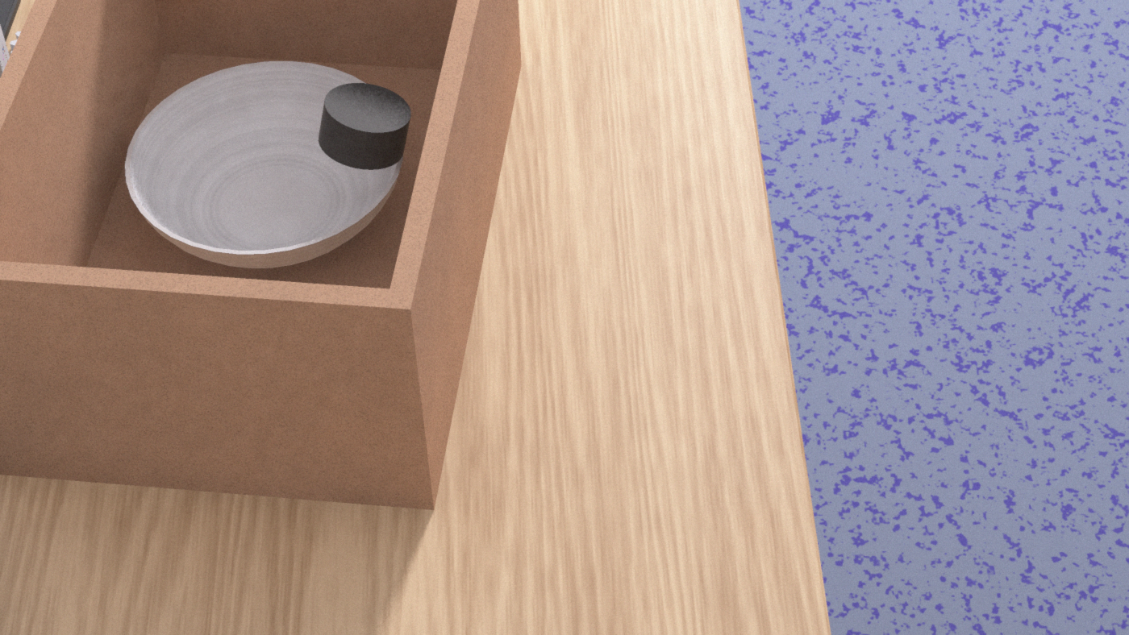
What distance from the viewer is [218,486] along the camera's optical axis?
1163 millimetres

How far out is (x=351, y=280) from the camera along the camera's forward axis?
50.03 inches

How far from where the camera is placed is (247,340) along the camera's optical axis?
3.485 feet

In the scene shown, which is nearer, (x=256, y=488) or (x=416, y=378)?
(x=416, y=378)

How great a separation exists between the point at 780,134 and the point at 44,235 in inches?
50.94

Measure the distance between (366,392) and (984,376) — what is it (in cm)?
116.3

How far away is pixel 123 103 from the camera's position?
1335 mm

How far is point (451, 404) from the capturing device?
1192 mm

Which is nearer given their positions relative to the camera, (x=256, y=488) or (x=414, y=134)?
(x=256, y=488)

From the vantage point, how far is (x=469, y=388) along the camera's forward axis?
121.5 centimetres

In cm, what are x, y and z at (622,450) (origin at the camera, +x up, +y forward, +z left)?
(-7.7, 118.1, -3.4)

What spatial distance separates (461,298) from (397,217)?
0.412 ft

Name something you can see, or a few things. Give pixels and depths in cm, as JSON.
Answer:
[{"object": "cylinder", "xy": [364, 126], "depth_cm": 123.6}]

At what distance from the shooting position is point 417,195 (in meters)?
1.083

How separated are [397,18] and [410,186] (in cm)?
12.5

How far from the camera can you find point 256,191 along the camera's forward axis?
132.0 centimetres

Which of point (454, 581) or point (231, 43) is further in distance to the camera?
point (231, 43)

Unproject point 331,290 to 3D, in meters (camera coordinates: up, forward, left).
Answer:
(0.014, 1.038, 0.118)
